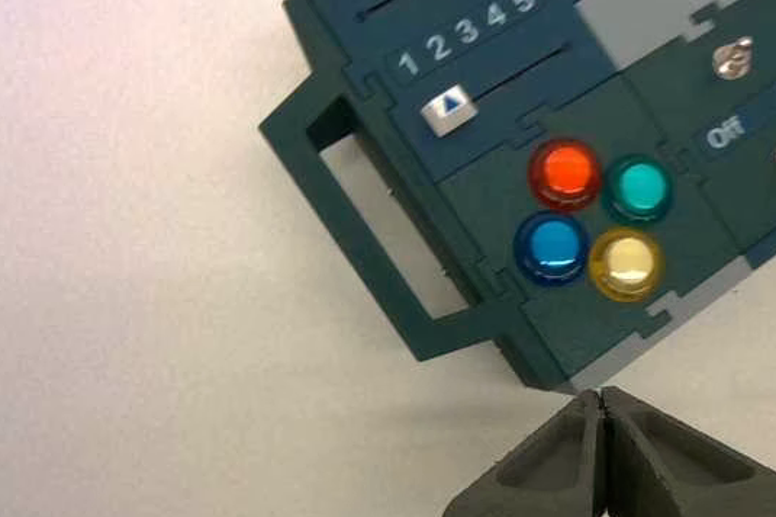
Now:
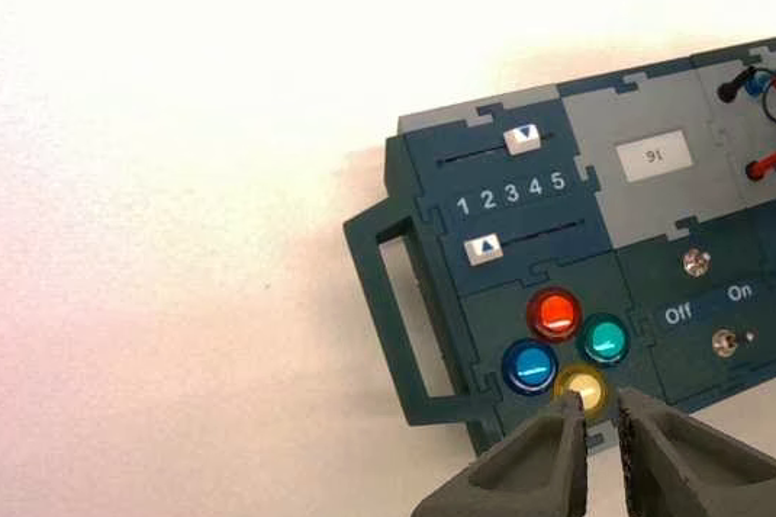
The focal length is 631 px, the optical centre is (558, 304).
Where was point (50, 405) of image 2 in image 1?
[197, 206]
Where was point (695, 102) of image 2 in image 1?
out of view
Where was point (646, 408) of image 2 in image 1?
on the gripper
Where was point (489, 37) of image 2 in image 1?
out of view
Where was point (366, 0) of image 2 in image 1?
out of view
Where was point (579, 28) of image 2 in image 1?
out of view
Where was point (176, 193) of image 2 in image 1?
out of view
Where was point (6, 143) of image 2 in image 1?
out of view
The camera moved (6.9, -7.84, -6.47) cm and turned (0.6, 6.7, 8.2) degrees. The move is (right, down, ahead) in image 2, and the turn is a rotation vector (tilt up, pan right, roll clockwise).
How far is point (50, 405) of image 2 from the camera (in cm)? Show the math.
Match in image 1: (197, 206)
Lens distortion: too large to triangulate
Depth ≈ 37.0 cm
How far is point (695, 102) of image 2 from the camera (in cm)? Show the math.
Match in image 1: out of view, so can't triangulate
Depth ≈ 41.5 cm
